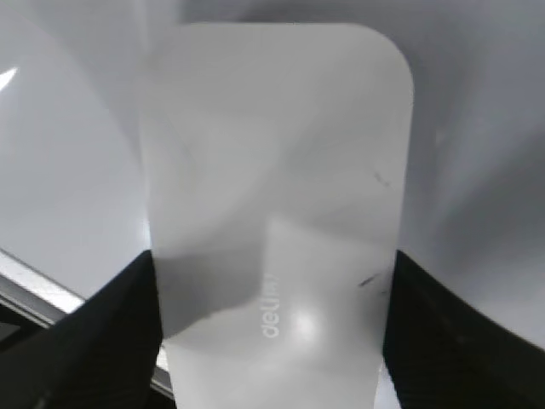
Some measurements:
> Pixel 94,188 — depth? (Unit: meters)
The camera is 0.153 m from pixel 94,188.
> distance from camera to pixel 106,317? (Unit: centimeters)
Looks like 8.2 cm.
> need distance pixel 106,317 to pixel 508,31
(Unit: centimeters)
Approximately 12.4 cm.
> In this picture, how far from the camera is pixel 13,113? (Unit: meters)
0.144 m.
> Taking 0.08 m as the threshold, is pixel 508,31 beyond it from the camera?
Yes
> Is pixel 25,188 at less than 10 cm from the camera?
No
